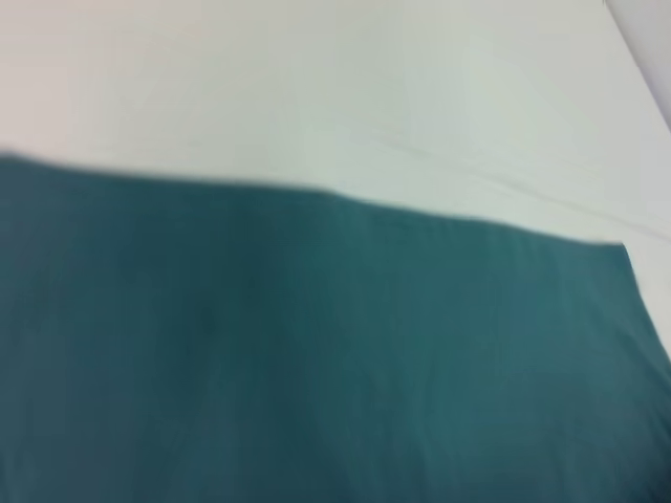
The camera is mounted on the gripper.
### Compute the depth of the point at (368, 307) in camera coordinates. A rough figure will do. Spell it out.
thirty-four centimetres

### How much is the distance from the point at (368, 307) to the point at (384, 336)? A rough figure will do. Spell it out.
two centimetres

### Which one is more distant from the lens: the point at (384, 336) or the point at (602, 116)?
the point at (602, 116)

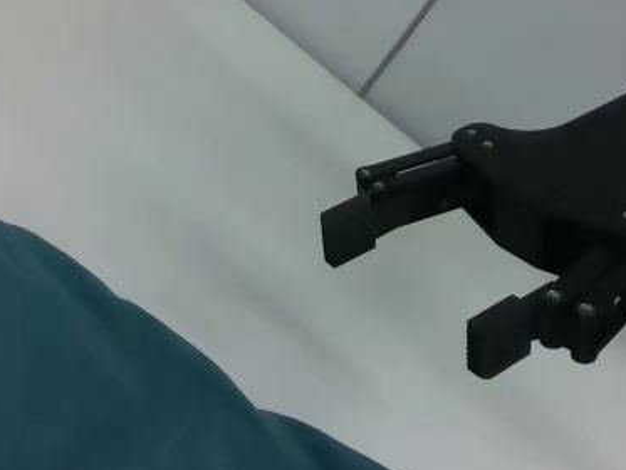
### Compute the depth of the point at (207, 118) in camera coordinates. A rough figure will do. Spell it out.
sixty-two centimetres

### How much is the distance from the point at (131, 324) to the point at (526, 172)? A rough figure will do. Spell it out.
seventeen centimetres

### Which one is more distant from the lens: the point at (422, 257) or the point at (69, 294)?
the point at (422, 257)

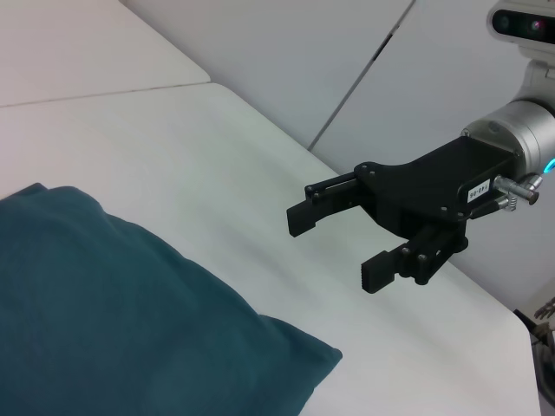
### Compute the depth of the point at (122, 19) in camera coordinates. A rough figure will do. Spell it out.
eighty centimetres

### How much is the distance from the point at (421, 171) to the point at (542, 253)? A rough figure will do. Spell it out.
forty-nine centimetres

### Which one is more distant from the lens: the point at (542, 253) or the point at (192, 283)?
the point at (542, 253)

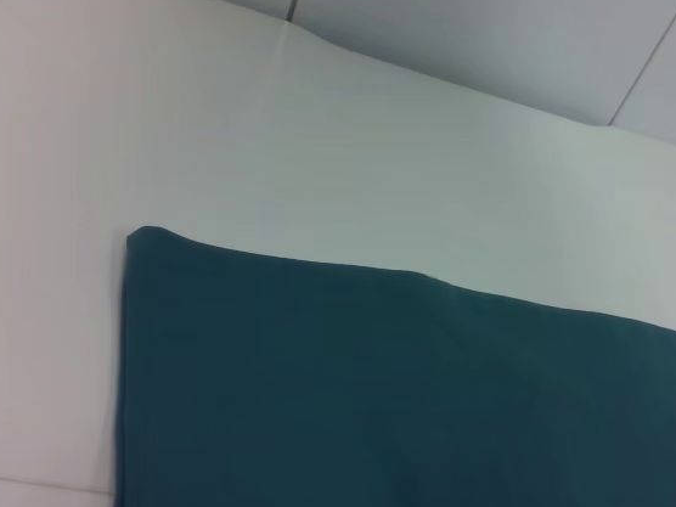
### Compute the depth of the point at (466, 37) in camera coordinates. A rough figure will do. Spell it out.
seventy-seven centimetres

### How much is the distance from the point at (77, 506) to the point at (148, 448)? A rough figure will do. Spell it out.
four centimetres

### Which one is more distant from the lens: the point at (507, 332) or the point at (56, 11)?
the point at (56, 11)

